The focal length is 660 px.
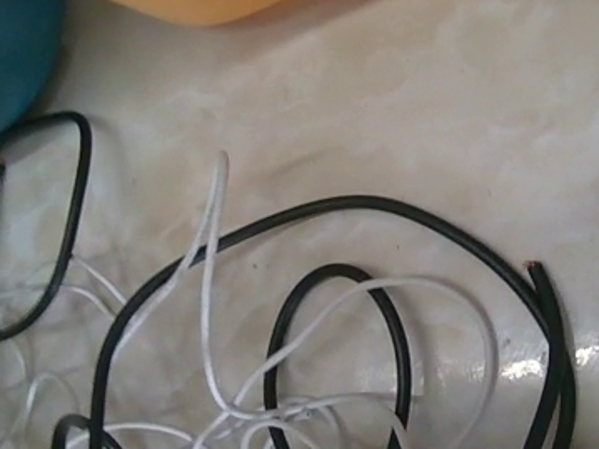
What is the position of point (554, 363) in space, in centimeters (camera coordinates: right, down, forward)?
(5.2, 2.8, 12.7)

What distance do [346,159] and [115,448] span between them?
10.4 cm

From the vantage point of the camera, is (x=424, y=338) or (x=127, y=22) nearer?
(x=424, y=338)

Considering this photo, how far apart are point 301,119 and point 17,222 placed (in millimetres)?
108

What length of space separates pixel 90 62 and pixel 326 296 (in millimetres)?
107

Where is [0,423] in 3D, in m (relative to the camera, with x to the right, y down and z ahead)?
(-0.097, 0.065, 0.219)

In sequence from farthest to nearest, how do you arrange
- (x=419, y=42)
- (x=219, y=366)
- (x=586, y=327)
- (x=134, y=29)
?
1. (x=134, y=29)
2. (x=219, y=366)
3. (x=419, y=42)
4. (x=586, y=327)

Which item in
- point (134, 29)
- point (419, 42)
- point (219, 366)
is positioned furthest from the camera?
point (134, 29)

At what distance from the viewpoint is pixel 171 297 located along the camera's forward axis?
0.609ft

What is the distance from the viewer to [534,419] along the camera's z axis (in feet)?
0.419

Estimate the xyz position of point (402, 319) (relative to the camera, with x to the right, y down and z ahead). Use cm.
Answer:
(2.4, 2.2, 14.8)

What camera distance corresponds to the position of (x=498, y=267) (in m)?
0.136

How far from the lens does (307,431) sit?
0.159 m

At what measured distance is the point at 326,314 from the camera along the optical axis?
15.8 cm

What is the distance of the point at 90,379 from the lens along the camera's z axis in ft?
0.653

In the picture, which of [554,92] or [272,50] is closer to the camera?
[554,92]

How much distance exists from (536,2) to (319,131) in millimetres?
58

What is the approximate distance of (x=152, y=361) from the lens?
18.7 cm

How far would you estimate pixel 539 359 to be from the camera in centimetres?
13.1

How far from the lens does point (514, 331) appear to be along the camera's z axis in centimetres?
13.5

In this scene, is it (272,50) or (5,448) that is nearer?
(272,50)

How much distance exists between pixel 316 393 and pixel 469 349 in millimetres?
41

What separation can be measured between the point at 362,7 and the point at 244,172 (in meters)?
0.051
